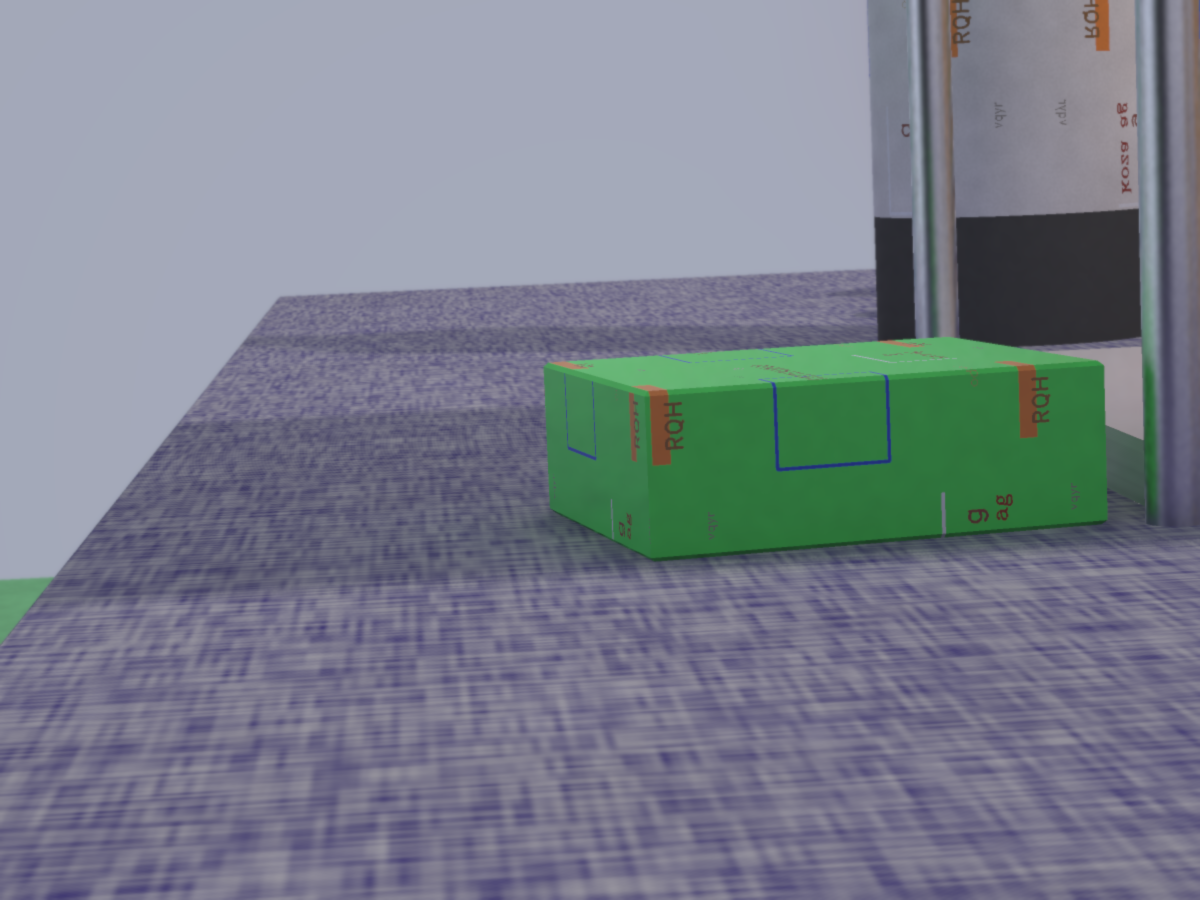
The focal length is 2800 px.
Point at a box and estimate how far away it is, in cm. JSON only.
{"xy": [825, 445], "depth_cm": 46.7}
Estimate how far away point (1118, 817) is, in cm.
28.3
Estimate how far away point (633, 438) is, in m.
0.466
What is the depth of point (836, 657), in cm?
37.3
